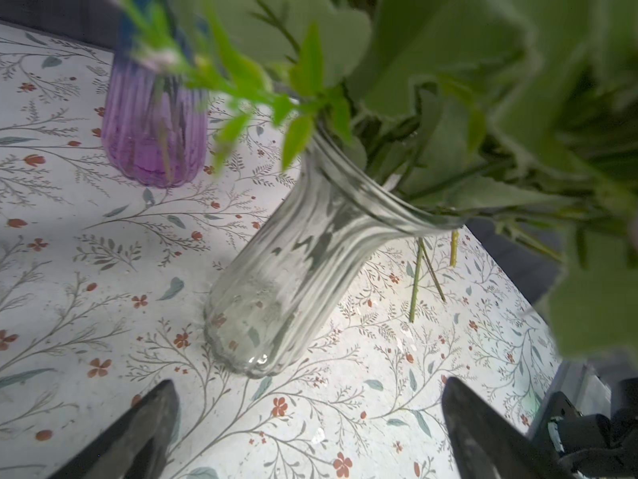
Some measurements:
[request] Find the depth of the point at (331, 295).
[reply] 17.6 centimeters
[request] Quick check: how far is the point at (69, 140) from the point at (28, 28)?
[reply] 23.2 centimeters
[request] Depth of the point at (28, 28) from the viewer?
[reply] 36.0 centimeters
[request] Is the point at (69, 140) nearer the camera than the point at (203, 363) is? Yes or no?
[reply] no
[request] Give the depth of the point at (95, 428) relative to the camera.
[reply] 17.6 centimeters
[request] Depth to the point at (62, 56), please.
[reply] 34.8 centimeters
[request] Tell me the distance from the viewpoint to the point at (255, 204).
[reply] 37.1 centimeters
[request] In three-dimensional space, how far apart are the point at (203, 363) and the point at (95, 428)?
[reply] 7.7 centimeters
